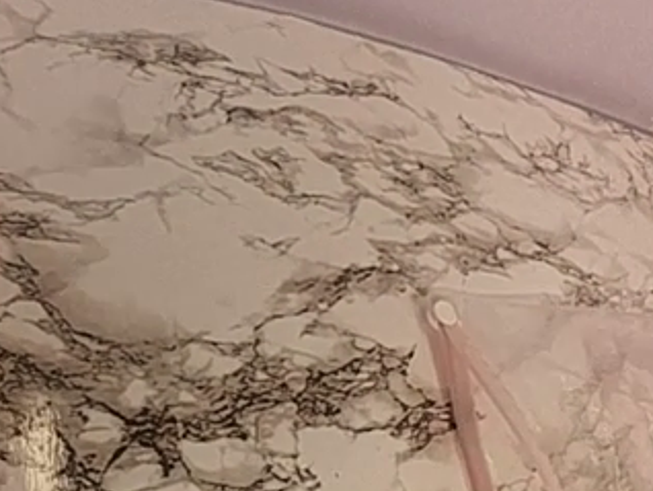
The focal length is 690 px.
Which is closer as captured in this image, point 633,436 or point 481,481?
point 481,481

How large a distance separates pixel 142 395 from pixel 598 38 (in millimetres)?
581

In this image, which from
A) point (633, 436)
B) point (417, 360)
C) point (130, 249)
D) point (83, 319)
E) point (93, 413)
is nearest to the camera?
point (93, 413)

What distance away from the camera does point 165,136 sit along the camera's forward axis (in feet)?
1.260

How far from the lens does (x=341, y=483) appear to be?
1.040 ft

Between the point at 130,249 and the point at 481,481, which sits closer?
the point at 130,249

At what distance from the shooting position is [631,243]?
60.3 cm

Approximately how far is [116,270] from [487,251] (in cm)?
26.3

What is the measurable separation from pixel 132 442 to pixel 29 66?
0.730ft

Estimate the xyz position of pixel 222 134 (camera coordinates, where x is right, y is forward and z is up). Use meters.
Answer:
(-0.061, 0.407, 0.066)

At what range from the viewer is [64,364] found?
28.1 centimetres

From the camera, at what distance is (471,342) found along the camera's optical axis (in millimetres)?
415

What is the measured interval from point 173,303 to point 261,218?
0.269 ft

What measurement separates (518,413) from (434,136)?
0.222 meters

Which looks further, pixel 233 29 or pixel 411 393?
pixel 233 29

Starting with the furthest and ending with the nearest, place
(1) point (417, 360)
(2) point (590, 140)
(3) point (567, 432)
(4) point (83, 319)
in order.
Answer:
(2) point (590, 140), (3) point (567, 432), (1) point (417, 360), (4) point (83, 319)

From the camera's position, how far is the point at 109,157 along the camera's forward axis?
35.6cm

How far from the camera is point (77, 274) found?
30.8 centimetres

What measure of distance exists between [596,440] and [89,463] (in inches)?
12.90

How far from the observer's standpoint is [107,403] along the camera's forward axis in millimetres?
282

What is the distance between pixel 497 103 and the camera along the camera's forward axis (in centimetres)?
60.7

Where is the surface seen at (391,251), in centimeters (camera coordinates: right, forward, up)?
(4.0, 42.4, -0.4)

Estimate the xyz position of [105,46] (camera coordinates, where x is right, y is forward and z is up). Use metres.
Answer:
(-0.135, 0.402, 0.124)
